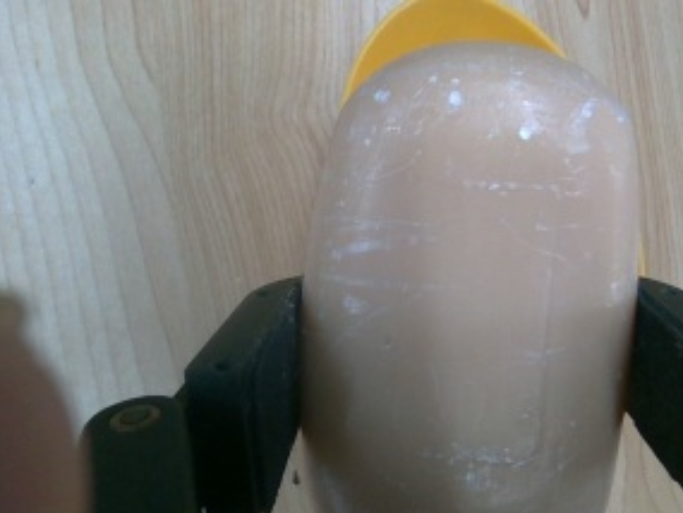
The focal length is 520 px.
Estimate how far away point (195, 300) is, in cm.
17.4
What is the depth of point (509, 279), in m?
0.076
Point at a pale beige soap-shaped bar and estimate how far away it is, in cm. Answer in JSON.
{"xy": [473, 262], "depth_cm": 7.5}
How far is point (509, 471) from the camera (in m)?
0.078
